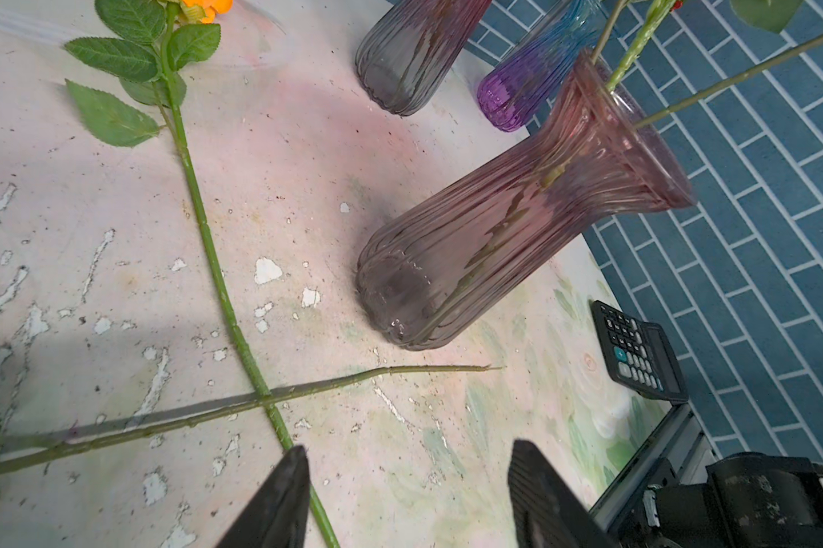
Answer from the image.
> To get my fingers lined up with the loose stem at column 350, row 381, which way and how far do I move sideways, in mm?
39 left
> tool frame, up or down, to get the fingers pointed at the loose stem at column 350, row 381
down
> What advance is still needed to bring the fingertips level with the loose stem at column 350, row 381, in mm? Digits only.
137
